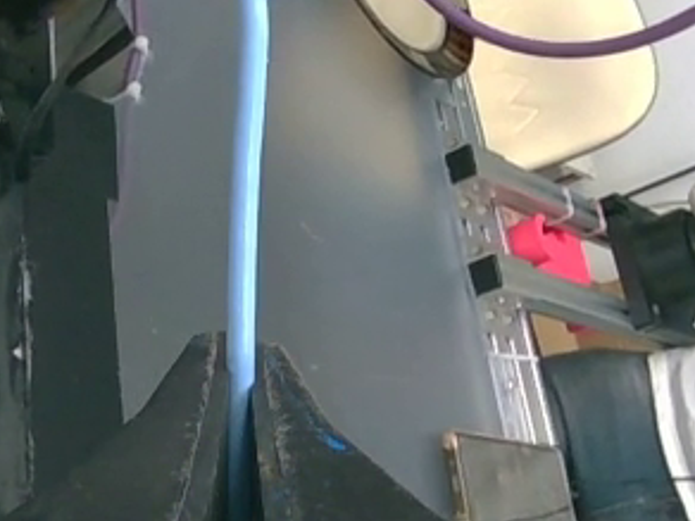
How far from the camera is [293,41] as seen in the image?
72.5cm

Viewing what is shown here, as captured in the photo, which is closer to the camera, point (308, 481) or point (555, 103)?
point (308, 481)

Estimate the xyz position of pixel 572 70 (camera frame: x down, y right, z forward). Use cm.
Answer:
(-25.9, 30.3, 130.2)

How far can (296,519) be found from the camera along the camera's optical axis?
3.00 inches

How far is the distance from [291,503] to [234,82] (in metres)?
0.590

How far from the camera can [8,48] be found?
486 mm

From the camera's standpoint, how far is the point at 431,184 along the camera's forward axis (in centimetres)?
81.8

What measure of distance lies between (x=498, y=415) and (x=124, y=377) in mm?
378

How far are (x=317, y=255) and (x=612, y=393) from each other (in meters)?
0.454

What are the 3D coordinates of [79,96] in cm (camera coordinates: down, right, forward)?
(-9.5, -15.5, 52.7)

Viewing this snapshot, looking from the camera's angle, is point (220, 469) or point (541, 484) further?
point (541, 484)

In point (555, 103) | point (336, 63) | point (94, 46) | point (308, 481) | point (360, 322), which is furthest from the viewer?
point (555, 103)

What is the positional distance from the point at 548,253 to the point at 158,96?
1.555 ft

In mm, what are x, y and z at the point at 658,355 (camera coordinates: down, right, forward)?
(103, 335, 1057)

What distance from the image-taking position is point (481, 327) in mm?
796

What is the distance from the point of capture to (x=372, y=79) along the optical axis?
80.1cm

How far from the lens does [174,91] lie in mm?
596

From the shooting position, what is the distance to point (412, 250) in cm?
75.6

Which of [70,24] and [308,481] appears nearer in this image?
[308,481]

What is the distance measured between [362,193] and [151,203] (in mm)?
223

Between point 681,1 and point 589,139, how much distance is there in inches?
51.96

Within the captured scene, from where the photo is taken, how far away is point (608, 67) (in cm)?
129.3

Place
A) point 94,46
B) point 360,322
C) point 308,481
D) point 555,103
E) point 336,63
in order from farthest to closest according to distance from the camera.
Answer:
point 555,103 > point 336,63 > point 360,322 > point 94,46 > point 308,481
